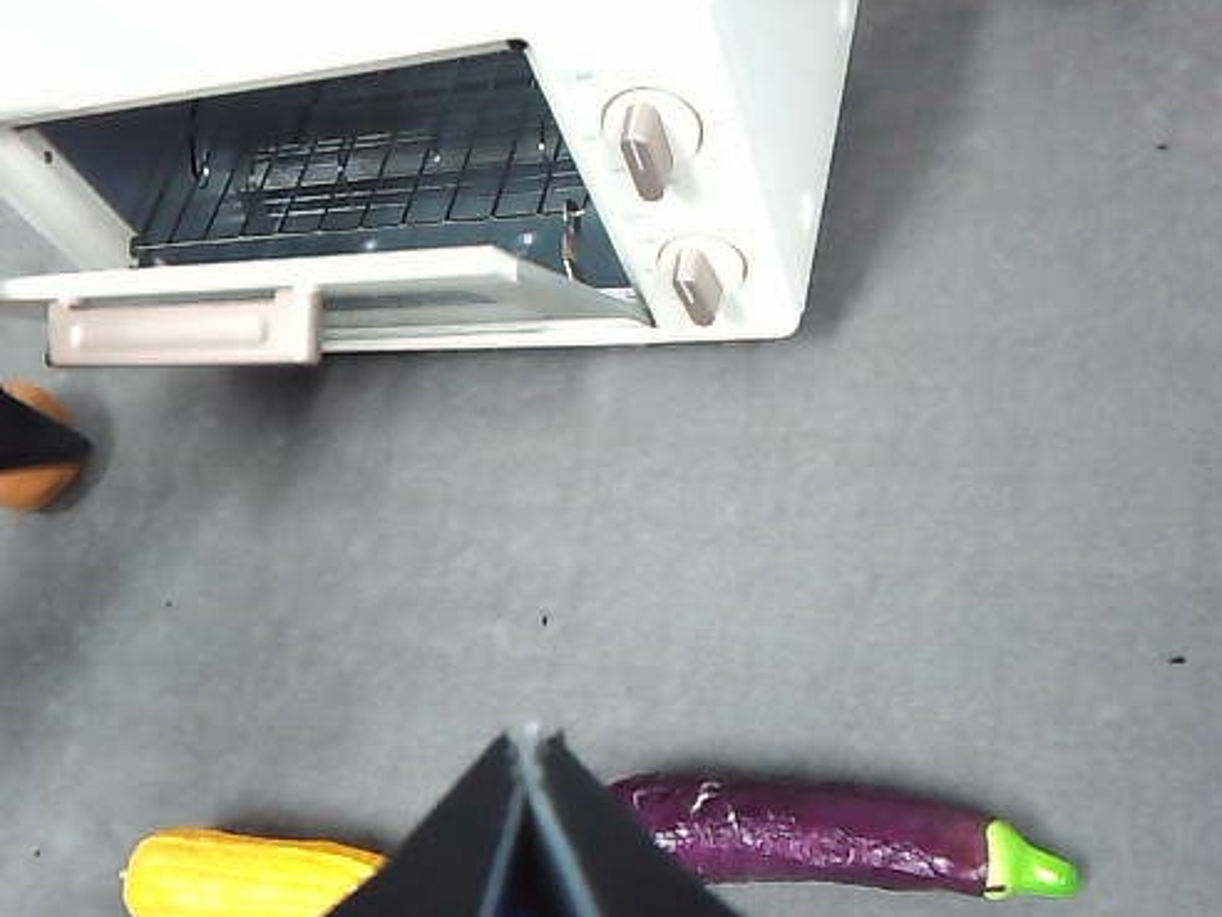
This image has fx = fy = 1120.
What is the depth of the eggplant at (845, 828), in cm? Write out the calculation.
Real size ≈ 3.2 cm
Edges: (842, 881), (848, 787)
Apparent size = √((848 - 842)² + (881 - 787)²) = 94 px
Distance from the camera = focal length · real size / apparent size = 1120 · 3.2 / 94 = 38.1 cm
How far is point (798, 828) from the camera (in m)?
0.388
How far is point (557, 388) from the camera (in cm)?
56.2
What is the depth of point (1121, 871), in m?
0.379
